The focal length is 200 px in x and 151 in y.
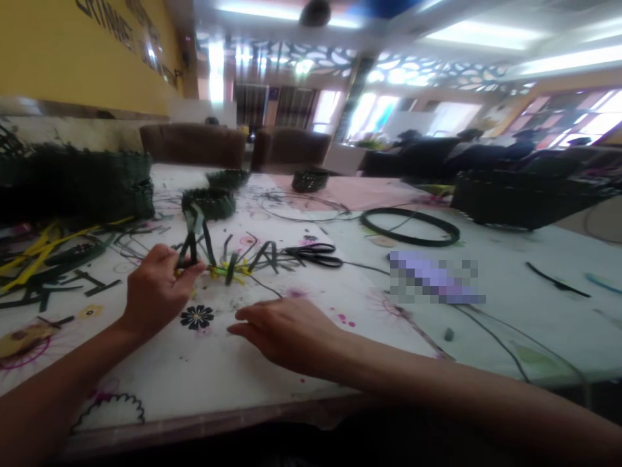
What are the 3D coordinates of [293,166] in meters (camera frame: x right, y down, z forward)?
(-0.159, -0.741, 1.751)

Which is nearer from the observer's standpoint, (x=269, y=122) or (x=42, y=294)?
(x=42, y=294)

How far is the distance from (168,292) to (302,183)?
0.862 meters

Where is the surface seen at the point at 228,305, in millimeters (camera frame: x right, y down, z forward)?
(-131, 157, 304)

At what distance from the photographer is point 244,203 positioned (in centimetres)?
70.0

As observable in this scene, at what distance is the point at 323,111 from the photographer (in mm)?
5585

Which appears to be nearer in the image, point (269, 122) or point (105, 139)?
point (105, 139)

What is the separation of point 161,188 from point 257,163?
1.109 metres

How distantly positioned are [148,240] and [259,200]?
17.68 inches

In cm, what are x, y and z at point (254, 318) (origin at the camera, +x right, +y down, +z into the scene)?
(-5.6, 11.4, 19.5)

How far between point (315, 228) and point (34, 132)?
108.8 cm

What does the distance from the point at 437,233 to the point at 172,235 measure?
789 millimetres

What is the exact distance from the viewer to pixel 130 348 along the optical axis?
0.156 metres

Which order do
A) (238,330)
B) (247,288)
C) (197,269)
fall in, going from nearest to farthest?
(238,330) → (197,269) → (247,288)

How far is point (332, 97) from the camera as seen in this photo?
199.97 inches

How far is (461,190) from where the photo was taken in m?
1.016

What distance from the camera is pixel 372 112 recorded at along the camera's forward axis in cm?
577.9

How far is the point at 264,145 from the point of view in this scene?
1.597 m

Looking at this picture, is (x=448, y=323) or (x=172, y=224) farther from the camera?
(x=172, y=224)

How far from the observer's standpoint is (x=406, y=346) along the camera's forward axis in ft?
1.097

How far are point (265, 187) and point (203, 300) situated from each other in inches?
29.63

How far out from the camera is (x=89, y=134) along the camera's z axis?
722mm

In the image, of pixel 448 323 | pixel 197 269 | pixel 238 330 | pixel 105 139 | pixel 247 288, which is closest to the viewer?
pixel 238 330
